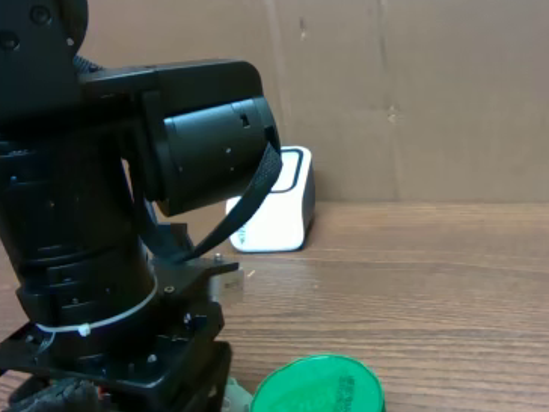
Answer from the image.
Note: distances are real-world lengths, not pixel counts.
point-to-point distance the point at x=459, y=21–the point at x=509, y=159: 16.8 cm
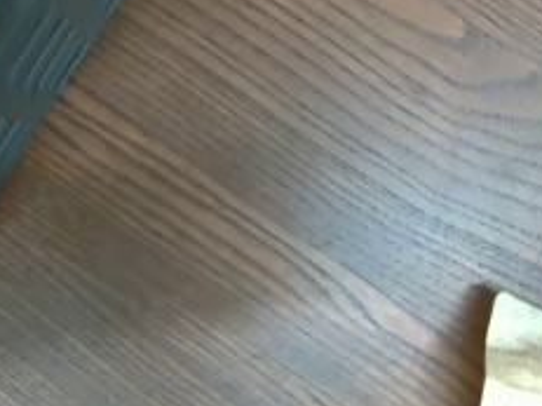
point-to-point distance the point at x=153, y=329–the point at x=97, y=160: 8.0 cm
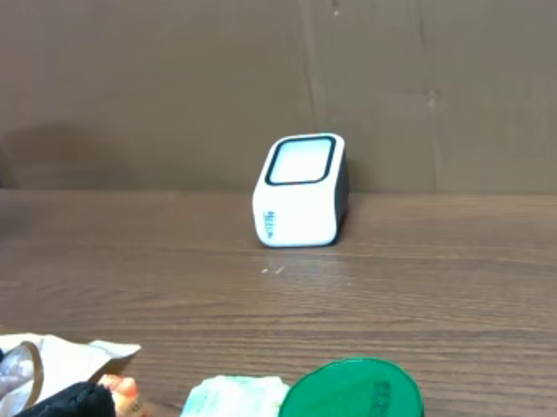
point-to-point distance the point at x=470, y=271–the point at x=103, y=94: 61.5 cm
